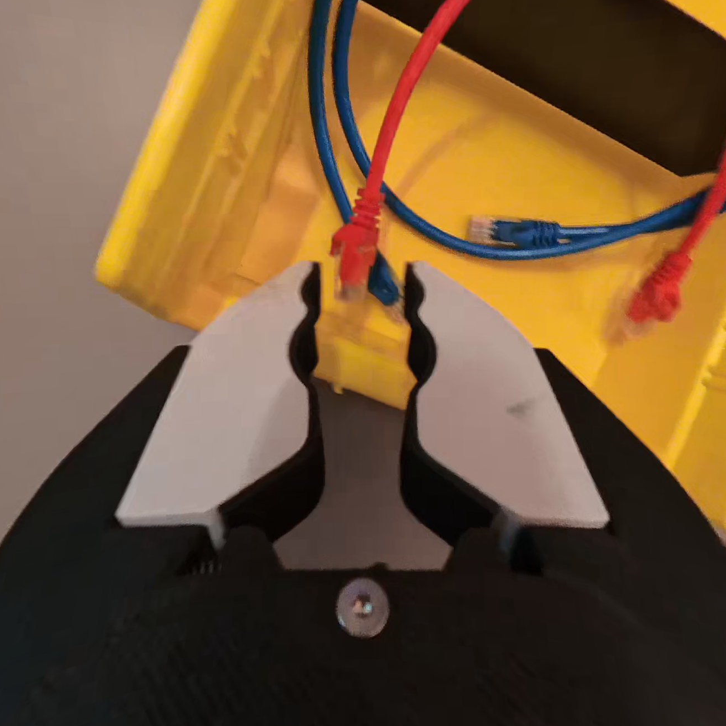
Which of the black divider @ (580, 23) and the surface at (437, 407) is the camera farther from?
The black divider @ (580, 23).
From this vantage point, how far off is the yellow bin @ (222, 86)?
~99 millimeters.
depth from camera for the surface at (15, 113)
~166 millimeters.
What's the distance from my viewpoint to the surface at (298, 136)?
~180 millimeters.
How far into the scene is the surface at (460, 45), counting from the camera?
~177 millimeters.
